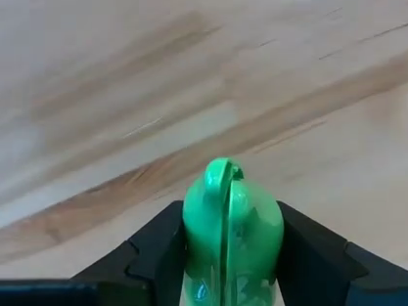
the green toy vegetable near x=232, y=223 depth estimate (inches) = 3
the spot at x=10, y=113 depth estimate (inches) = 4
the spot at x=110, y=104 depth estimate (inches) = 4
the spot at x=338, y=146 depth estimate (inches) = 5
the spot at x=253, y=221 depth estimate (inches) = 3
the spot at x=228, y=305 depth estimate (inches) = 3
